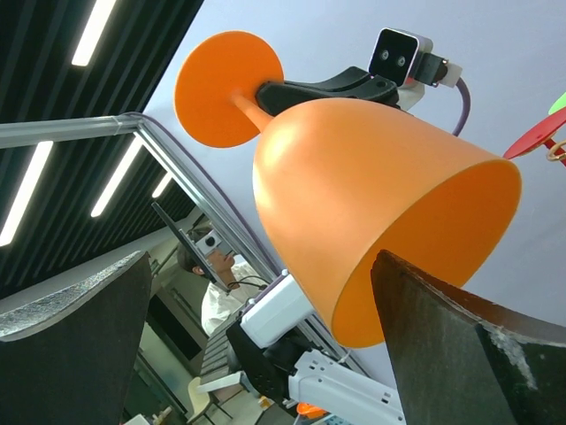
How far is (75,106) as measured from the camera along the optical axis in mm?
2486

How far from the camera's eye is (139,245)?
496.0 cm

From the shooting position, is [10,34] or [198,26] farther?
[10,34]

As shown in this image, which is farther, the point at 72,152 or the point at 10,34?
the point at 72,152

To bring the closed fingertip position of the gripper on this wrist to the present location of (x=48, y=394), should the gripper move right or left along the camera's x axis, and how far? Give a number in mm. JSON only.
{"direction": "left", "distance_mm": 39}

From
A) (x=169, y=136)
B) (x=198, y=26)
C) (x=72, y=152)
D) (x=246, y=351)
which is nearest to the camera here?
(x=246, y=351)

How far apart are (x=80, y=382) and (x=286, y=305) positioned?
41.4 centimetres

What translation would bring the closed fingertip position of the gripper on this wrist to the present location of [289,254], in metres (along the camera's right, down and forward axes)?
(0.011, -0.001, 0.001)

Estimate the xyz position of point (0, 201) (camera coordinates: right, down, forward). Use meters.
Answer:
(-2.114, -0.084, 2.738)

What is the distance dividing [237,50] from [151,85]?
298.2 cm

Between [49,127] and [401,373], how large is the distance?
802 millimetres

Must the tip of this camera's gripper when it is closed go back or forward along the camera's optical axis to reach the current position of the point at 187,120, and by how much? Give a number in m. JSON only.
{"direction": "forward", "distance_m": 0.094}

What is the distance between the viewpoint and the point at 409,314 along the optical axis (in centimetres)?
11.1

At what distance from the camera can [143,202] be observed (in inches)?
174.87

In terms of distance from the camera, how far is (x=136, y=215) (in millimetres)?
4529

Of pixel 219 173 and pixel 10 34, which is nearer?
pixel 219 173

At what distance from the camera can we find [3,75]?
1.969 metres

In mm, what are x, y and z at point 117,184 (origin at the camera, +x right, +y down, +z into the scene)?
(-1665, -280, 3750)

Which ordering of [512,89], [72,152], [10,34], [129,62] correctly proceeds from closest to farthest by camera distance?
[512,89] < [10,34] < [129,62] < [72,152]

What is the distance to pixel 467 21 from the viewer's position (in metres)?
0.609

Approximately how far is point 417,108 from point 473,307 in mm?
643

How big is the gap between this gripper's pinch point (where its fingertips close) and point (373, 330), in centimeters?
5.7

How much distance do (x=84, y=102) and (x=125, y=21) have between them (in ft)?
1.971

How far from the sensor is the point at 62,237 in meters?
3.703

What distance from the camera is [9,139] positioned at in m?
0.643

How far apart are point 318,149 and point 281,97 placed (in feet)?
0.384

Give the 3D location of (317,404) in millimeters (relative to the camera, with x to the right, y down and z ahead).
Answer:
(47, 262, 523)
